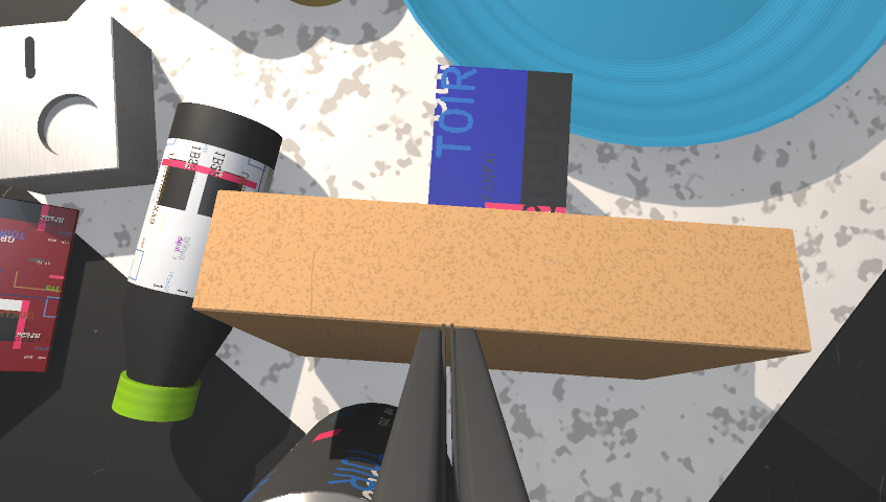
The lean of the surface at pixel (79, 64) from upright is 90 deg.
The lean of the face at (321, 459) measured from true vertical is 0 deg.
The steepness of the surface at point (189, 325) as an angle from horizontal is 38 deg.
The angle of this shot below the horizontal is 85 deg.
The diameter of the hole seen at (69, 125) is 2.7 centimeters.
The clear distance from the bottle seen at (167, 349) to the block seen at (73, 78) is 1.5 centimeters.
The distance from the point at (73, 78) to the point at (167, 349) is 12.2 centimeters.
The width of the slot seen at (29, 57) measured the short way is 0.4 centimeters.
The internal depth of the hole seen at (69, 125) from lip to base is 0.3 centimeters.
